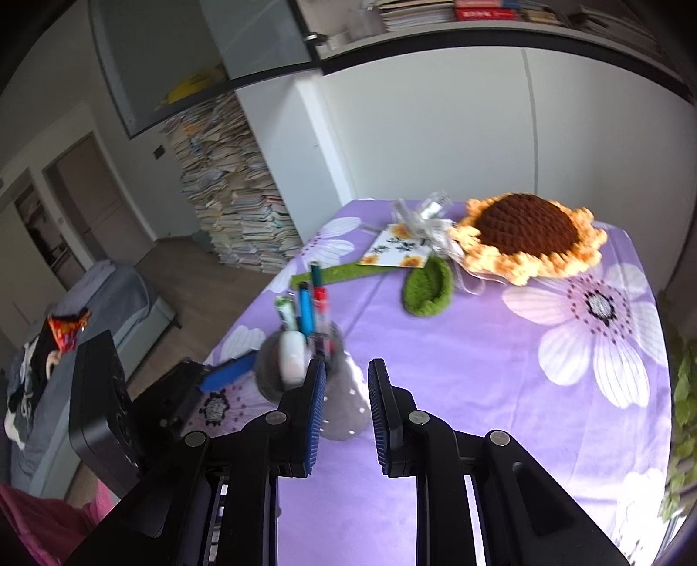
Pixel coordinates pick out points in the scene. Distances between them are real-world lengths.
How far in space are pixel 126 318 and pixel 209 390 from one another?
1.335 m

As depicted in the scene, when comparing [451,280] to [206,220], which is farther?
[206,220]

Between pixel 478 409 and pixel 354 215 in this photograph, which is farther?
pixel 354 215

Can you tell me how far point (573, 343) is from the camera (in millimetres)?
203

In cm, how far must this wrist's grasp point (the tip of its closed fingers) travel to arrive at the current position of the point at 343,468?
13.5

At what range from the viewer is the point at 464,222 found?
0.341 meters

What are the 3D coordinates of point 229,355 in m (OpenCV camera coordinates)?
(-0.160, 0.080, 0.338)

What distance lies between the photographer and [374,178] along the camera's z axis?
0.720m

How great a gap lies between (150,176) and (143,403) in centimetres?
289.8

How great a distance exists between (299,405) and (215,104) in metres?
1.230

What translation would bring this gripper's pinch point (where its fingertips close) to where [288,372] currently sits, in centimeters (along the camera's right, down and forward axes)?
(-3.6, 0.8, 2.5)

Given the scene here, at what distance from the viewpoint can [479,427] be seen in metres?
0.190

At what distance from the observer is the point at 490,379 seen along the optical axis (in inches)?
8.56

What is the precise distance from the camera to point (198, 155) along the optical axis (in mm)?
1030

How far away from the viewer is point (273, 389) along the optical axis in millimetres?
169

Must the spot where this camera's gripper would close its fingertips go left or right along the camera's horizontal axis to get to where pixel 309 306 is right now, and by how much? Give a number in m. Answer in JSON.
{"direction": "left", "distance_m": 0.024}

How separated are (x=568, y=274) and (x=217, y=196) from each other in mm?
1450

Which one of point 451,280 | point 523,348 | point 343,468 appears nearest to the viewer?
point 343,468

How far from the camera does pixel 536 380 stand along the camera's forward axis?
0.649 feet

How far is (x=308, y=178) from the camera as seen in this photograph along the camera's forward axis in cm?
74.8

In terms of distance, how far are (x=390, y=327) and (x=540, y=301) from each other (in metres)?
0.185

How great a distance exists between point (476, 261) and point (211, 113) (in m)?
1.181

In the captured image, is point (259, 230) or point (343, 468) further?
point (259, 230)

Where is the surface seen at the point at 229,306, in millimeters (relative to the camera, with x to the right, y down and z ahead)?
(-631, 48, 1357)

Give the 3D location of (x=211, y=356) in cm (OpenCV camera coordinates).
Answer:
(-19.5, 8.6, 34.8)

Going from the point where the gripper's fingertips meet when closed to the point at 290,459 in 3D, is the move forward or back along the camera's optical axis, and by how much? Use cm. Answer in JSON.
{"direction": "back", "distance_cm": 6.6}

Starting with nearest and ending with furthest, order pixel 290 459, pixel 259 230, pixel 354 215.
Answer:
1. pixel 290 459
2. pixel 354 215
3. pixel 259 230
